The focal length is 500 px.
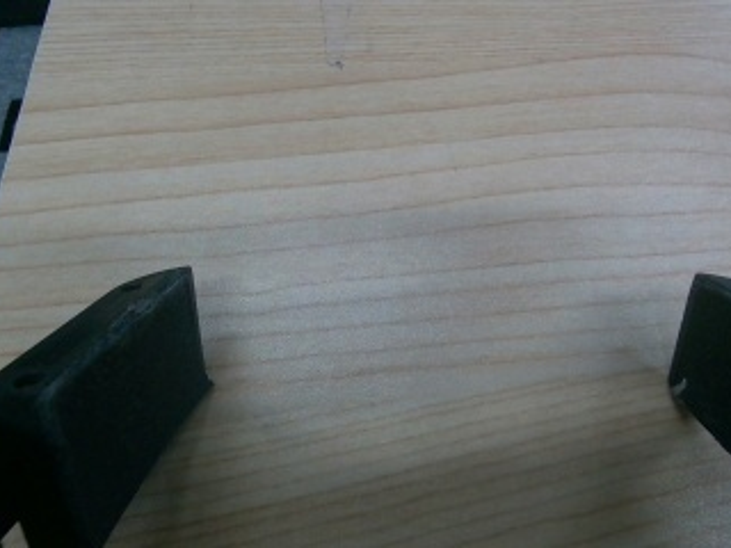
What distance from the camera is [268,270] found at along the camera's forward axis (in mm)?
107

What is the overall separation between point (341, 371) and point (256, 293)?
0.080 feet

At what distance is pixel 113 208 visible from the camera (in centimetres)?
11.5

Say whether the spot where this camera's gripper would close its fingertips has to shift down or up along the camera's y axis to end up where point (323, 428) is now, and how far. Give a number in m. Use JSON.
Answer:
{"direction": "down", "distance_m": 0.021}

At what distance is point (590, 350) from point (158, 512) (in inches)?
3.36

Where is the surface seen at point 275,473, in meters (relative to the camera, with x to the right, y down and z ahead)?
(-0.016, 0.036, 0.089)

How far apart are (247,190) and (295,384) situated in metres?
0.047

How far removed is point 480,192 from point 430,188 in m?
0.012

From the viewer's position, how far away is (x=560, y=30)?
13.6 cm

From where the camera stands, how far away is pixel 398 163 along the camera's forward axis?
11.8cm

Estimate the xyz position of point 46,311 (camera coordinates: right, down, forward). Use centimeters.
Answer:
(-6.5, 0.8, 10.4)

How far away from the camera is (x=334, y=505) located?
8.7 cm

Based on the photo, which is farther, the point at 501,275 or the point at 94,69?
the point at 94,69

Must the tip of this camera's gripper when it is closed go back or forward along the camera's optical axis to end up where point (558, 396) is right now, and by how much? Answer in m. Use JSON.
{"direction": "back", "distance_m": 0.020}

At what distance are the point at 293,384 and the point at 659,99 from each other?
0.115 metres

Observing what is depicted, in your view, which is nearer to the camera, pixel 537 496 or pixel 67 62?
pixel 537 496

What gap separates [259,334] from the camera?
3.96 inches

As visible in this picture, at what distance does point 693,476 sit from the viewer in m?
0.086

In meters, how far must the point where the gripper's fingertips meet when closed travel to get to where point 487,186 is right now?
0.031

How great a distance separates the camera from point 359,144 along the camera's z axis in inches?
4.74

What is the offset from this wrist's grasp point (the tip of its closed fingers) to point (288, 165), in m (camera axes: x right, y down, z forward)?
(-0.033, -0.033, 0.005)

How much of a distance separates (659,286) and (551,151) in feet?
0.131

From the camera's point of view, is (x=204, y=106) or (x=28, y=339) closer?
(x=28, y=339)

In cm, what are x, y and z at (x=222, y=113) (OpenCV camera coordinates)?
(-3.6, -4.0, 12.6)

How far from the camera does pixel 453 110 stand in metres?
0.124
